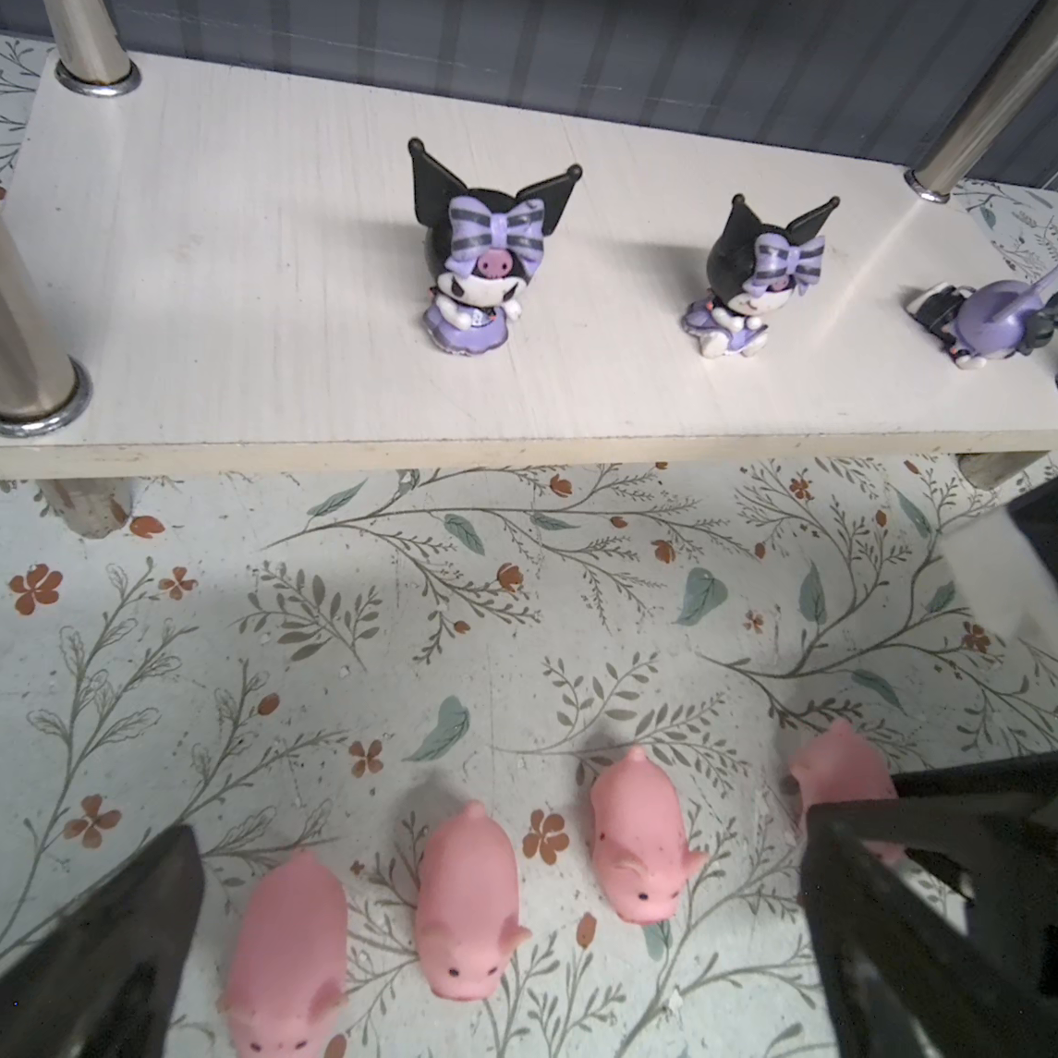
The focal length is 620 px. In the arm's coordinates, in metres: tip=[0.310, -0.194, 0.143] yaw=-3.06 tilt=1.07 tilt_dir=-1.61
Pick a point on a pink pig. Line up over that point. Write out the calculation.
Pink pig: at (644, 863)
Going straight down, the gripper lands at: (410, 908)
Offset right in the image ~ 0.073 m
Offset up in the image ~ 0.011 m
Image right, in the arm's axes = (cos(yaw), sin(yaw)) = (cos(-3.06), sin(-3.06)) = (-0.997, -0.082)
Image up, in the arm's axes = (-sin(yaw), cos(yaw)) = (0.082, -0.997)
Move = offset right * image right + offset up * image up = 0.073 * (-0.997, -0.082) + 0.011 * (0.082, -0.997) = (-0.072, -0.017) m
New position = tip + move = (0.310, -0.194) + (-0.072, -0.017) = (0.238, -0.211) m
Length of the move = sqrt((-0.072)**2 + (-0.017)**2) = 0.074 m
Lined up before the move (within 0.02 m)? 0.074 >= 0.02, so no
